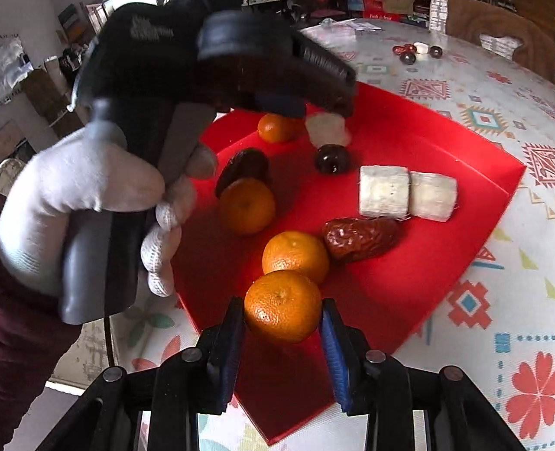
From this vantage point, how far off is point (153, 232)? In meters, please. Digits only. 0.109
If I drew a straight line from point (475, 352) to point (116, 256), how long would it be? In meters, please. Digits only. 0.186
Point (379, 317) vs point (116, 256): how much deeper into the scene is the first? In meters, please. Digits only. 0.034
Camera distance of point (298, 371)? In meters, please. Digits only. 0.122
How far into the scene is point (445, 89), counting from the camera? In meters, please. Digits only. 0.272
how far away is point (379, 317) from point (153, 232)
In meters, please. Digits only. 0.122
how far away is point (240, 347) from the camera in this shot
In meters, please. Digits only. 0.096
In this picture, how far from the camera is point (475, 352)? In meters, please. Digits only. 0.103
